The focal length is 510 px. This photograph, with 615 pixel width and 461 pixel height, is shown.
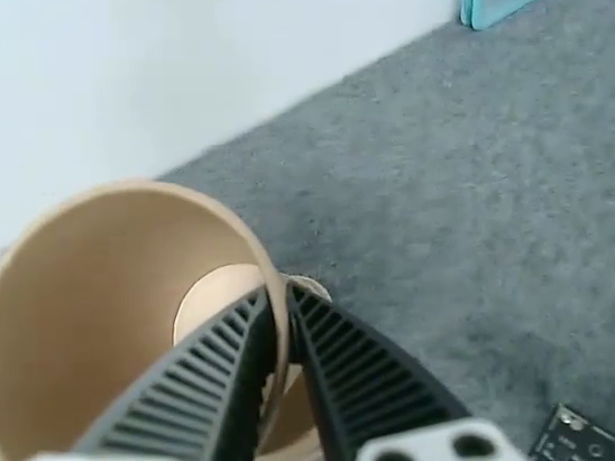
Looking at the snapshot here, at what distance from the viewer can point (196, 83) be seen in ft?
1.56

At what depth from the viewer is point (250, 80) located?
50.7 cm

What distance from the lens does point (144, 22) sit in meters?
0.41

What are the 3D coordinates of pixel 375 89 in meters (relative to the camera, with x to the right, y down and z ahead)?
(0.072, -0.150, 0.532)

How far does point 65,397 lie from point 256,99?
0.41m

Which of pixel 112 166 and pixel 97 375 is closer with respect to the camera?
pixel 97 375

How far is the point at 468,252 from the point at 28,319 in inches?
13.42

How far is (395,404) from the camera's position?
8.7 centimetres

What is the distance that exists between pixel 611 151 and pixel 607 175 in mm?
30

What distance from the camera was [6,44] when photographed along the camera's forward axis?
37.1 centimetres

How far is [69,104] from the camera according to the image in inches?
16.82

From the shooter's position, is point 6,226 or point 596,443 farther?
point 6,226

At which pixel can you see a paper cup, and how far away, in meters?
(112,310), 0.176 meters

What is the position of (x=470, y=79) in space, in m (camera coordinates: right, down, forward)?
(0.174, -0.161, 0.532)

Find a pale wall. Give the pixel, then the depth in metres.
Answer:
(167, 51), 0.440 metres

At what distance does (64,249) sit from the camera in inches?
6.28

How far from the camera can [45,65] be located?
1.300 feet

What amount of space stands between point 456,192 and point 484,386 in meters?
0.17

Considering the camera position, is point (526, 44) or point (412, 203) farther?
point (526, 44)
